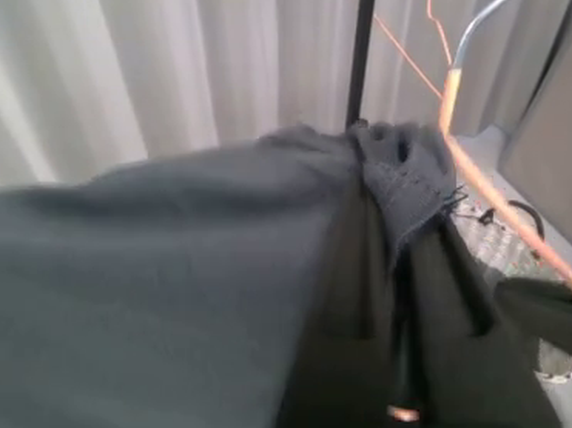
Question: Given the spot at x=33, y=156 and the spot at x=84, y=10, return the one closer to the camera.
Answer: The spot at x=84, y=10.

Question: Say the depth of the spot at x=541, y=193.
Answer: 1.65 metres.

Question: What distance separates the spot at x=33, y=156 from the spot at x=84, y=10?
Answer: 0.42 metres.

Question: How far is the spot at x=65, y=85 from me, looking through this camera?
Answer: 1.27 metres.

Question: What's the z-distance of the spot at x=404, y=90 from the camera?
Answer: 1.60 metres.

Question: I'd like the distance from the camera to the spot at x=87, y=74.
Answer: 1.27 metres.

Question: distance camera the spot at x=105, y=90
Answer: 1.30 metres.

